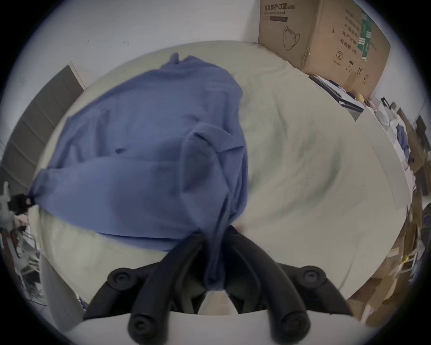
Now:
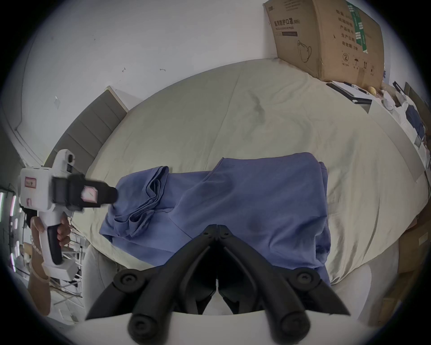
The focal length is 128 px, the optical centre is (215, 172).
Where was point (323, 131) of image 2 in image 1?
[299, 134]
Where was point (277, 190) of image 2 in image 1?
hidden
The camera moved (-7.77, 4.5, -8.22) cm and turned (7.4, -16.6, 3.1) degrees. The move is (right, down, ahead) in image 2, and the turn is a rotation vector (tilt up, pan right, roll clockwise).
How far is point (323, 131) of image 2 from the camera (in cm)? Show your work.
In image 1: (299, 134)
Lens distortion: too large to triangulate
Estimated depth ~ 20.1 cm
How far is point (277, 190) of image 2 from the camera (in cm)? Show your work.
In image 1: hidden, so can't triangulate
Estimated depth ~ 16.4 cm
